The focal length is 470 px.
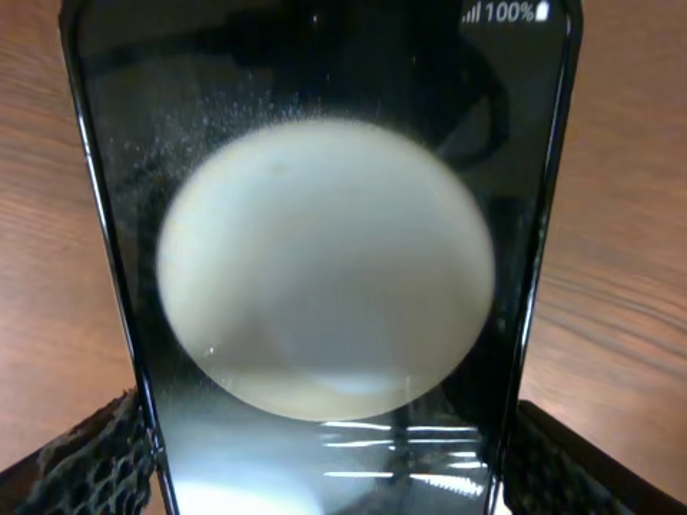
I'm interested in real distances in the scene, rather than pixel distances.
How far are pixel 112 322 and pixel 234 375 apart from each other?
132 mm

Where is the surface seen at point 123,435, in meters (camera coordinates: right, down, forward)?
(-0.038, 0.031, 0.079)

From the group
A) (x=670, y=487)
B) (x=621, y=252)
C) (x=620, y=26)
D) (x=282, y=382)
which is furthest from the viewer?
(x=670, y=487)

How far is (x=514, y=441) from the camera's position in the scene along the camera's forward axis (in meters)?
0.092

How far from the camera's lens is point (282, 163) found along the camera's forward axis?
0.074m

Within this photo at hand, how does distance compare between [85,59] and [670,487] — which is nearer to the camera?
[85,59]

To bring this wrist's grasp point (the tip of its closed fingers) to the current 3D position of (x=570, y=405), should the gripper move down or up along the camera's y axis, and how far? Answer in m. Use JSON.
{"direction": "down", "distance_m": 0.039}

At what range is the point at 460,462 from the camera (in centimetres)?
9.7

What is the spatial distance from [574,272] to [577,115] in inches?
2.73

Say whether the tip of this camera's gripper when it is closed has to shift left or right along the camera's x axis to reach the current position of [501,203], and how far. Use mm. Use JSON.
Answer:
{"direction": "right", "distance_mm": 28}

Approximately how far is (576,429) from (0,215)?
27.7 centimetres

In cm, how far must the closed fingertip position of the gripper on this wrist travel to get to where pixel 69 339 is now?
15.1

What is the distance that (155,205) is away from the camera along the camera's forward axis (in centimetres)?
7.5

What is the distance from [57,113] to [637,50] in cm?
23.4

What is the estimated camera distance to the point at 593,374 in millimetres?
227

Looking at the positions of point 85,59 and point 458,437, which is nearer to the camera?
point 85,59

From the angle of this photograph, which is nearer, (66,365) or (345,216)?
(345,216)

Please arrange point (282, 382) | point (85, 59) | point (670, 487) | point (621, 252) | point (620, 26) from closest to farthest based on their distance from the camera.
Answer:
point (85, 59) < point (282, 382) < point (620, 26) < point (621, 252) < point (670, 487)

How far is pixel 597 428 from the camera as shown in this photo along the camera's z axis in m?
0.235

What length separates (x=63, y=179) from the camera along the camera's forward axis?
7.06 inches

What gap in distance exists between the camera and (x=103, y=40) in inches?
2.62

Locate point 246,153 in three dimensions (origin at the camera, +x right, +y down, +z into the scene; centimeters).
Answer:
(-1.5, -1.6, 7.4)

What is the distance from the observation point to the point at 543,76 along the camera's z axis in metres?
0.070

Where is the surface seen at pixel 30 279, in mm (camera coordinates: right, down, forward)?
(-128, 9, 186)

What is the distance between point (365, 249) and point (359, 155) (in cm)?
1.6

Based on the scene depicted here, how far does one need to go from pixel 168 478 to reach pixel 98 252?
12.0 cm

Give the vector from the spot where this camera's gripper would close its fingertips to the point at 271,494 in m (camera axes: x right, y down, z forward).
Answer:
(-0.013, 0.017, 0.004)
